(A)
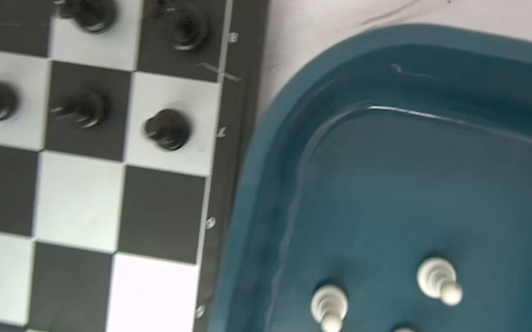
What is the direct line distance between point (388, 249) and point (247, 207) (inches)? 3.4 inches
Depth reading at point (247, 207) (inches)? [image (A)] 4.7 inches
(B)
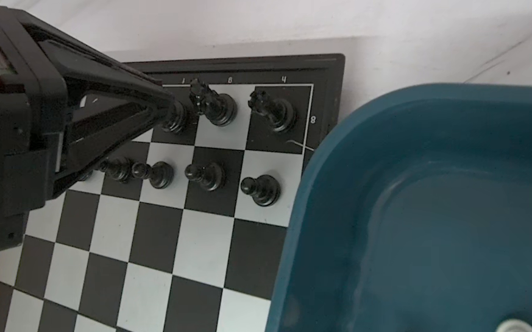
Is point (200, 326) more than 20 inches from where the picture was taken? no
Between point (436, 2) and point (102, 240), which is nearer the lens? point (436, 2)
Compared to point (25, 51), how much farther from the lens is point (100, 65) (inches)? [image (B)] 1.2 inches
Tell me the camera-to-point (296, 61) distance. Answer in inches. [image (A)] 7.1 inches
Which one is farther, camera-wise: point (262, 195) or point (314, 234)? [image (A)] point (314, 234)
